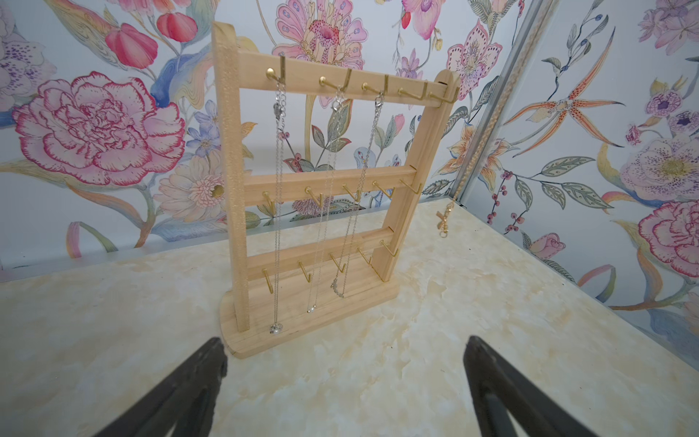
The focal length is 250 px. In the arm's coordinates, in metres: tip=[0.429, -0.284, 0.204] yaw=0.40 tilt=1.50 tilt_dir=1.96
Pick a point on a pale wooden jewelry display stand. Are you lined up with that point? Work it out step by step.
Pale wooden jewelry display stand: at (234, 189)
Where the gripper would land if lowered straight down: below the image
Offset right in the image ~ -0.088 m
Offset up in the image ~ 0.119 m
Image right, in the arm's axes = (cos(yaw), sin(yaw)) = (cos(0.40), sin(0.40)) = (0.921, 0.389)
Image up, in the arm's axes = (-sin(yaw), cos(yaw)) = (-0.389, 0.921)
Move = offset right * image right + offset up * image up = -0.088 * (0.921, 0.389) + 0.119 * (-0.389, 0.921) = (-0.127, 0.075) m
New position = tip + move = (0.429, -0.284) + (-0.127, 0.075) = (0.302, -0.209) m
Length of the move = sqrt((-0.127)**2 + 0.075**2) = 0.147 m
Lined up (within 0.02 m)? 0.147 >= 0.02, so no
